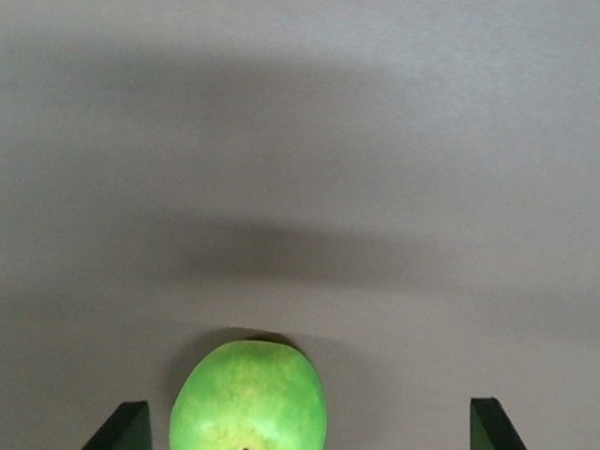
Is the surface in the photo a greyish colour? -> Yes, it is
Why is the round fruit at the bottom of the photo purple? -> The fruit isn't purple; it is green.
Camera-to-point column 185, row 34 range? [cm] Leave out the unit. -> 26.9
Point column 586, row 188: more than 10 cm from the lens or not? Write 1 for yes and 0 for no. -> 1
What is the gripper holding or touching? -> Nothing
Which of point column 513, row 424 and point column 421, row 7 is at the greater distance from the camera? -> point column 513, row 424
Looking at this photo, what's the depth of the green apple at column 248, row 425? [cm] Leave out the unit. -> 25.4
